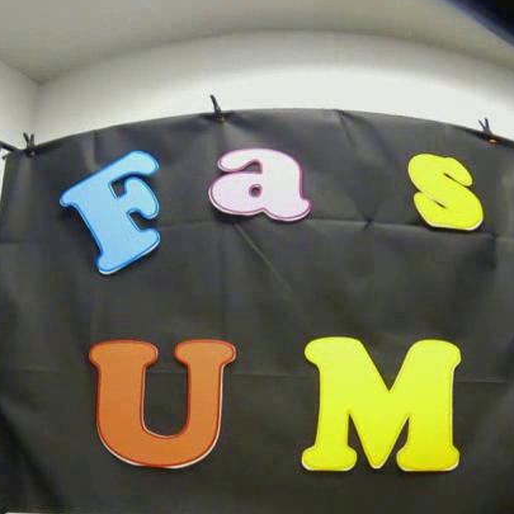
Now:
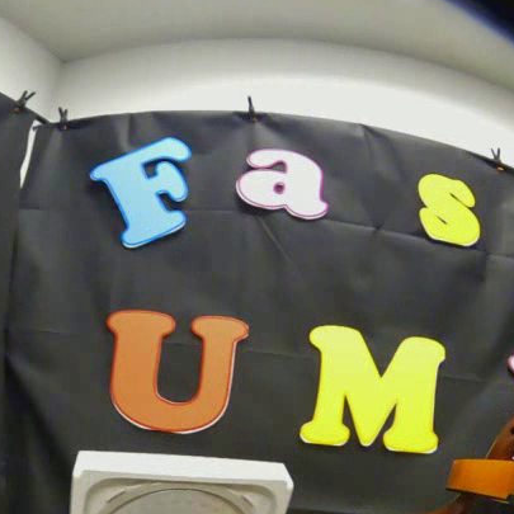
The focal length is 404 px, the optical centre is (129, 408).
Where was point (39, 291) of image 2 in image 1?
[21, 327]
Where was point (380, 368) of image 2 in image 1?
[387, 379]
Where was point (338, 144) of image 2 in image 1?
[313, 134]
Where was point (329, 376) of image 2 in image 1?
[329, 393]
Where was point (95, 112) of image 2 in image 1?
[63, 133]
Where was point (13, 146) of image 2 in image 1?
out of view
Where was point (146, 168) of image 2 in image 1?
[115, 186]
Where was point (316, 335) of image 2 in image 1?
[312, 350]
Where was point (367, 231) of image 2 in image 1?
[358, 227]
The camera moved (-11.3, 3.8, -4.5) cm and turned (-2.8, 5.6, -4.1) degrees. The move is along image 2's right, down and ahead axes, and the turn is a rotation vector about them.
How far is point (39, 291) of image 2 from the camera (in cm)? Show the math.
Same point in image 1: (21, 327)
Lens distortion: too large to triangulate
Depth by eye ≈ 93.8 cm
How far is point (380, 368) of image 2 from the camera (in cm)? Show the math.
Same point in image 1: (387, 379)
Lens distortion: too large to triangulate
Depth by eye ≈ 75.5 cm
